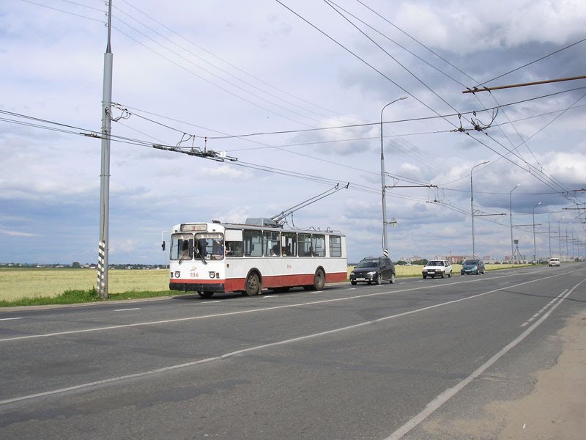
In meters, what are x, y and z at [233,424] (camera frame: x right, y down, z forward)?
(-0.58, 1.97, 5.24)

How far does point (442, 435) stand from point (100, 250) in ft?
62.7

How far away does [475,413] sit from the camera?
19.0ft

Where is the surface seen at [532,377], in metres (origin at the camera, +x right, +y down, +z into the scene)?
(3.35, 2.20, 7.58)

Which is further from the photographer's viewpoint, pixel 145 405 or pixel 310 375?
pixel 310 375

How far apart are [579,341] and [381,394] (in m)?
6.38

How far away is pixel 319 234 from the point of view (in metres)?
28.3

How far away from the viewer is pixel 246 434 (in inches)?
195

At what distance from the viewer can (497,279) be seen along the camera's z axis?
136 feet

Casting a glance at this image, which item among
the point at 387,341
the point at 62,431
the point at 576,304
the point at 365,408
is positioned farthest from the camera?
the point at 576,304

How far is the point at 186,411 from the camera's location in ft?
18.4

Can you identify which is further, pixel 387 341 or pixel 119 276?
pixel 119 276

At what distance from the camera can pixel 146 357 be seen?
8500 mm

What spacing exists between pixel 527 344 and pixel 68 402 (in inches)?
329

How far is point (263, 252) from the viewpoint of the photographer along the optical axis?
23.6m

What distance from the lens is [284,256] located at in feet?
82.7

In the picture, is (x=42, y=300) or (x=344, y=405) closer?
(x=344, y=405)

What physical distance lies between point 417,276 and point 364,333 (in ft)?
142

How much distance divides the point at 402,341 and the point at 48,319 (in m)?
8.73

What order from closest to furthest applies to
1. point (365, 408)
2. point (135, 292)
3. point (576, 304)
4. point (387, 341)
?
point (365, 408), point (387, 341), point (576, 304), point (135, 292)

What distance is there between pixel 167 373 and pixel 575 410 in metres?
5.02

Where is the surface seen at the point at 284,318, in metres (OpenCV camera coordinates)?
(-0.22, 2.57, 14.15)

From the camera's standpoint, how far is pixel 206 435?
489 centimetres
